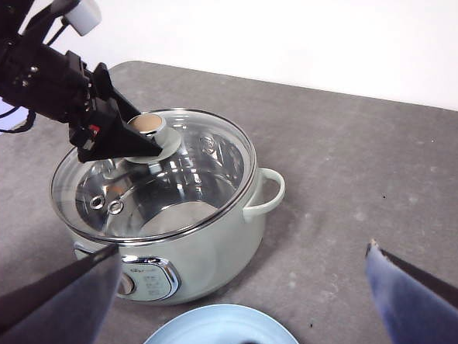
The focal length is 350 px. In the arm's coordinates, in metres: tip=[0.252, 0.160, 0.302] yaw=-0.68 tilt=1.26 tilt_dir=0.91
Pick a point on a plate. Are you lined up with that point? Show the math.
Plate: pixel (193, 343)
Where the gripper would land if lowered vertically: below the image
Offset right in the image ~ -0.070 m
Offset up in the image ~ 0.104 m
Image right, in the arm's axes = (cos(yaw), sin(yaw)) = (cos(-0.68), sin(-0.68)) = (0.778, -0.629)
Image up, in the arm's axes = (-sin(yaw), cos(yaw)) = (0.629, 0.778)
Move = offset right * image right + offset up * image up = -0.070 * (0.778, -0.629) + 0.104 * (0.629, 0.778) = (0.011, 0.125) m
Goal = tip + move = (0.252, 0.160) + (0.011, 0.125) = (0.263, 0.285) m
Distance to move = sqrt(0.011**2 + 0.125**2) = 0.125 m
Lined up (within 0.02 m)? 0.125 >= 0.02, so no
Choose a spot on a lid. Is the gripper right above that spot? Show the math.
Lid: pixel (120, 199)
Where the gripper would land if lowered vertically: below the image
Offset right in the image ~ -0.179 m
Offset up in the image ~ 0.268 m
Image right, in the arm's axes = (cos(yaw), sin(yaw)) = (cos(-0.68), sin(-0.68)) = (0.778, -0.629)
Image up, in the arm's axes = (-sin(yaw), cos(yaw)) = (0.629, 0.778)
Move = offset right * image right + offset up * image up = -0.179 * (0.778, -0.629) + 0.268 * (0.629, 0.778) = (0.029, 0.321) m
Goal = tip + move = (0.252, 0.160) + (0.029, 0.321) = (0.281, 0.481) m
Distance to move = sqrt(0.029**2 + 0.321**2) = 0.322 m
Lined up (within 0.02 m)? 0.322 >= 0.02, so no
